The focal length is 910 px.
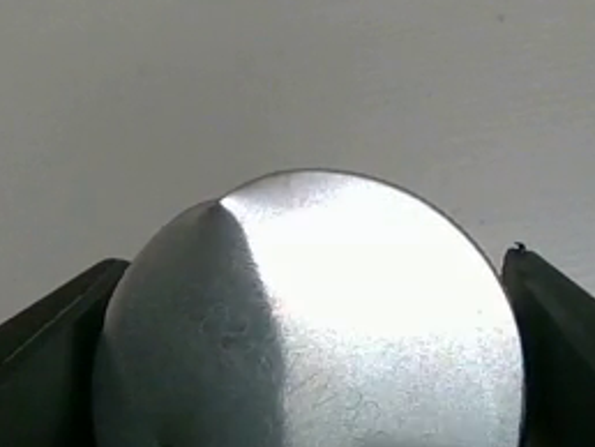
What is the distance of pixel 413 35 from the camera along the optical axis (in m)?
0.350

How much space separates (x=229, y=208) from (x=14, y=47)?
0.905 ft

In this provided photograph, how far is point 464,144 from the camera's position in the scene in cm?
33.5

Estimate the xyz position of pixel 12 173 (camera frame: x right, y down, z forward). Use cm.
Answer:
(-10.8, -1.9, 35.2)

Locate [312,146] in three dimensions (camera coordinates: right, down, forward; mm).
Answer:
(6, -29, 341)

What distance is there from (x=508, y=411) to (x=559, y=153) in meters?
0.233

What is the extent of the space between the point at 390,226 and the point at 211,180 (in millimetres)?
227

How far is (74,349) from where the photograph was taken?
119 millimetres

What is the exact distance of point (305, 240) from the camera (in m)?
0.120

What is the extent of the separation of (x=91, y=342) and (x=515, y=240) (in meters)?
0.224

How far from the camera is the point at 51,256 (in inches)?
13.40

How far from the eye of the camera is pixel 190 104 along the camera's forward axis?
352mm

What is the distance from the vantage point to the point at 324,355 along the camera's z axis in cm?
11.6

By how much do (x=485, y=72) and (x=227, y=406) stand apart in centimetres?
25.3

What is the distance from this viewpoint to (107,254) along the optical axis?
13.31 inches

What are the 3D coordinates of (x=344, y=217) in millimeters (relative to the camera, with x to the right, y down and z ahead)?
(6, -1, 120)

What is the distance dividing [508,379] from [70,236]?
0.254 metres

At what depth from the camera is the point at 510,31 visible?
34.6 centimetres
